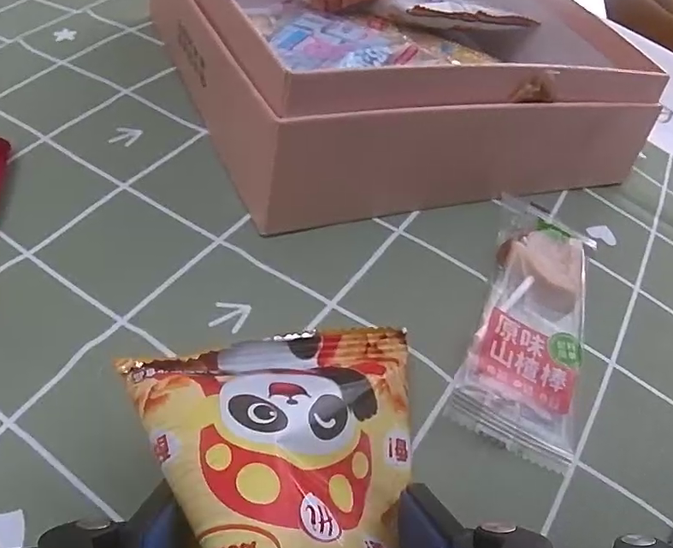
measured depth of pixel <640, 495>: 189 mm
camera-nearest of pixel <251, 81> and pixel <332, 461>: pixel <332, 461>
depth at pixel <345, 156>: 221 mm
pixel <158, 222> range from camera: 231 mm
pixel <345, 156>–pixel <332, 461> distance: 121 mm
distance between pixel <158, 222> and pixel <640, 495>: 197 mm
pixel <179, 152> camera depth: 262 mm
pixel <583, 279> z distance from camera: 251 mm
